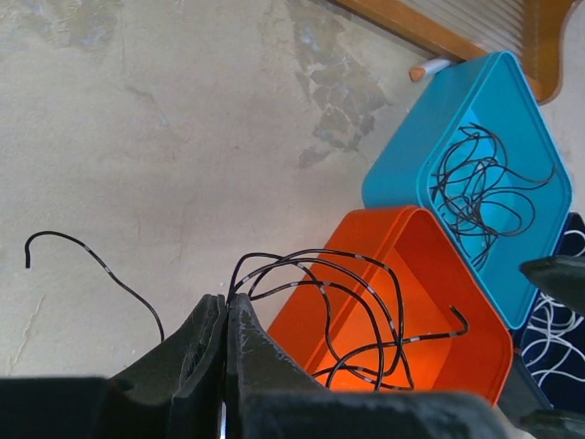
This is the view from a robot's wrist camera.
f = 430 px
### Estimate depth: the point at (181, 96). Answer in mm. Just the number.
261

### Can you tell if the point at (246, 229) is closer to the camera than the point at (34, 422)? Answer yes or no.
No.

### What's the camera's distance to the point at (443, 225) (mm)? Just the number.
321

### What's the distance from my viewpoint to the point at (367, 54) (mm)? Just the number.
367

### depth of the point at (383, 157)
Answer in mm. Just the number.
366

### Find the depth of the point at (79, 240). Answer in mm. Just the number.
220

